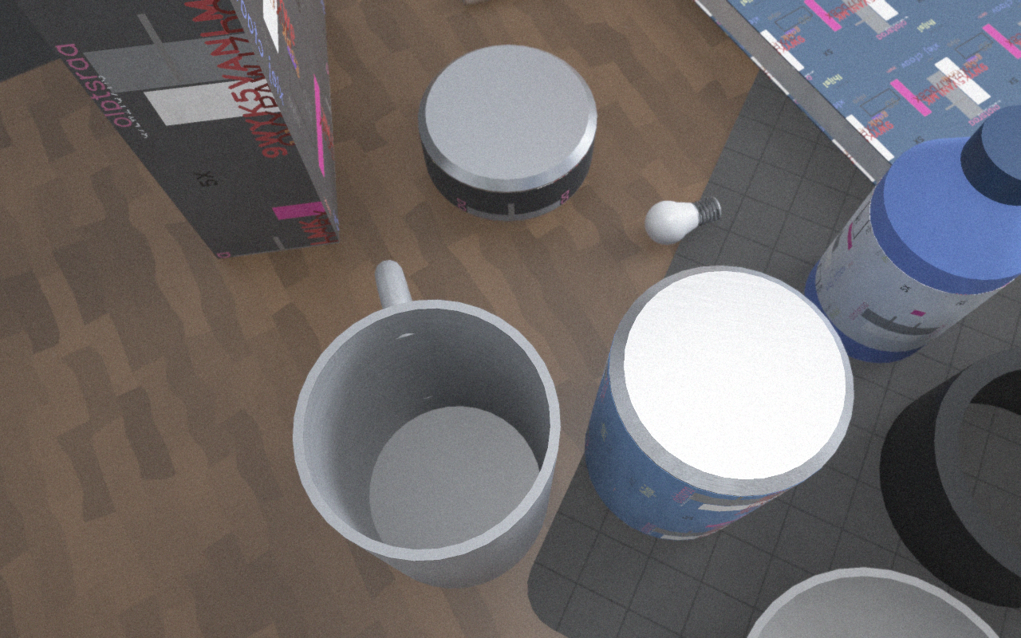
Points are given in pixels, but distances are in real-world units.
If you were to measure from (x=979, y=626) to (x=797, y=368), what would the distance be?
129 millimetres

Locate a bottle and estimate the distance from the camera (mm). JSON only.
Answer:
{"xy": [926, 243], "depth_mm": 271}

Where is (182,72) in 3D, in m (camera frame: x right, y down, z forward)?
(-0.110, -0.083, 0.260)

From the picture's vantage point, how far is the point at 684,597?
0.313m

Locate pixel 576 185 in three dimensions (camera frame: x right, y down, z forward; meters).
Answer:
(0.032, -0.065, 0.377)

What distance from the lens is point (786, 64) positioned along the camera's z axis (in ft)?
1.304

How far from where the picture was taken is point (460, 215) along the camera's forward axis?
1.259 feet

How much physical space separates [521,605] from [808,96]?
0.933ft

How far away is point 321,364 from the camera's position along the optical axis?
0.774 ft

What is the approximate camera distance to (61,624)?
0.313m

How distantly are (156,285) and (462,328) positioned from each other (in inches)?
7.60

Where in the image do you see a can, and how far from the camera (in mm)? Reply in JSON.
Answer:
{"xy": [715, 401], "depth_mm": 230}

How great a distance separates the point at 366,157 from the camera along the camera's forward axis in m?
0.398

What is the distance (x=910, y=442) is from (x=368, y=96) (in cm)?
30.6

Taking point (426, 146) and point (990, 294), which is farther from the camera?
point (426, 146)

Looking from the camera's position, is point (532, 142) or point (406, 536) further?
point (532, 142)

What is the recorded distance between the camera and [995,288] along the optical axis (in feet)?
0.917

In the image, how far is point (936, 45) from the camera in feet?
1.296

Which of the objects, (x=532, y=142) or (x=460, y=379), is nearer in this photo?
(x=460, y=379)
